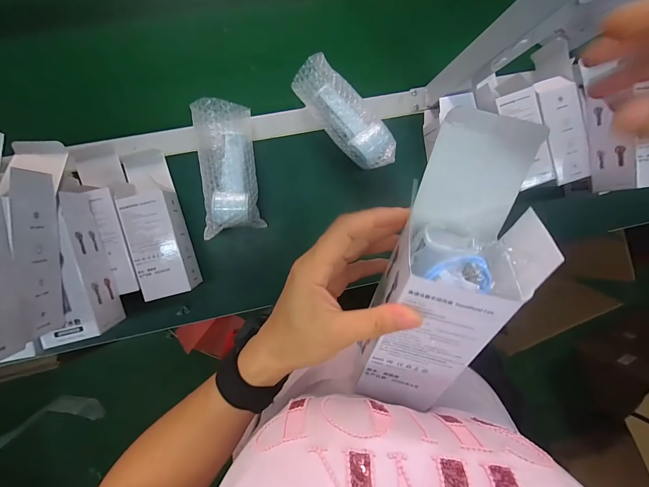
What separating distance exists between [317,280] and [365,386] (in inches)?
5.08

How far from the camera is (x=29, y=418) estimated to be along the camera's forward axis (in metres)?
1.406

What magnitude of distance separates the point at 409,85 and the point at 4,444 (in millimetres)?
2046

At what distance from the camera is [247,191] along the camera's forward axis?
0.496 m

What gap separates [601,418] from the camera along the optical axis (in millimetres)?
1370

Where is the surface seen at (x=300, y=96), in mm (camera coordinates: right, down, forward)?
(-40, -246, 510)

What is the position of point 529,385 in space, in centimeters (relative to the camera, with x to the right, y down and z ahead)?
(101.5, 70.1, 151.0)

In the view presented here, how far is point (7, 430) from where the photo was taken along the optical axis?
1.333 meters

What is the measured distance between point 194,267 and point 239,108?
0.276 m

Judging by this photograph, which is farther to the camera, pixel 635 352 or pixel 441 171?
pixel 635 352

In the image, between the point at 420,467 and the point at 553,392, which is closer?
the point at 420,467

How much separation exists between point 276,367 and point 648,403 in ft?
5.391

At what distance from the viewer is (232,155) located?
0.476 m

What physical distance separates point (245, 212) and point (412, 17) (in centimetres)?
45.5

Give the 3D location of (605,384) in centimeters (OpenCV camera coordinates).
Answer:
(126.1, 63.3, 136.6)

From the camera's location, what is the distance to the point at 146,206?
467 mm

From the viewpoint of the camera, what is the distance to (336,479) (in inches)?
6.24

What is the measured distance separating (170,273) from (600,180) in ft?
2.347

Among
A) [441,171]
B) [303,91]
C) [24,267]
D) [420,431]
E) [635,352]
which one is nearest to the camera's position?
[420,431]

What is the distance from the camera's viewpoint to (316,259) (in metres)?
0.212

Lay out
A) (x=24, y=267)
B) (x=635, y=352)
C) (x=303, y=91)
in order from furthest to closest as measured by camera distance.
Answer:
(x=635, y=352), (x=303, y=91), (x=24, y=267)

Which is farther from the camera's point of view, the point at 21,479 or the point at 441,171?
the point at 21,479

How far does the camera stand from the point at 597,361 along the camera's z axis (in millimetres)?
1364
